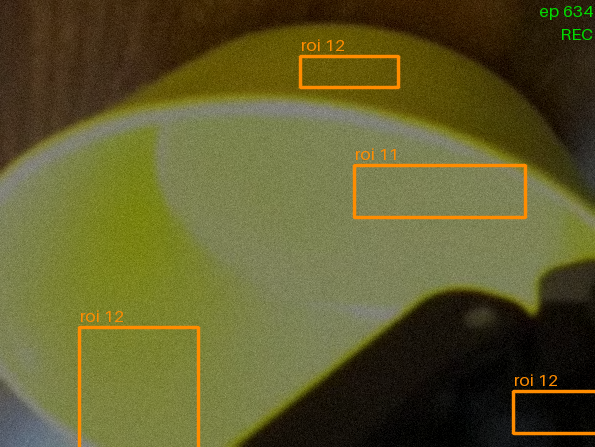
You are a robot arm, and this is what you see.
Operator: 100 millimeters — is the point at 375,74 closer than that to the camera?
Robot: Nope.
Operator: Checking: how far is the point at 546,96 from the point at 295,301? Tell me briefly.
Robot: About 118 millimeters, straight-line.
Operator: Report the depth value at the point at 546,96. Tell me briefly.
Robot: The depth is 296 millimeters.
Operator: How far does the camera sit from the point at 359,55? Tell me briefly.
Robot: 260 millimeters from the camera.
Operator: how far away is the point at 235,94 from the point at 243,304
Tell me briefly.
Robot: Estimated: 144 millimeters.
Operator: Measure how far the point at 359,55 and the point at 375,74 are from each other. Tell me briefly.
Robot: Estimated: 16 millimeters.
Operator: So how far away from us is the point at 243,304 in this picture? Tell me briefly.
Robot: The point at 243,304 sits about 367 millimeters away.
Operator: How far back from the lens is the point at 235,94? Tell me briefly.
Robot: Looks like 234 millimeters.
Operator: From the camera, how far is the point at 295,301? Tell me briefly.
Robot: Looks like 372 millimeters.
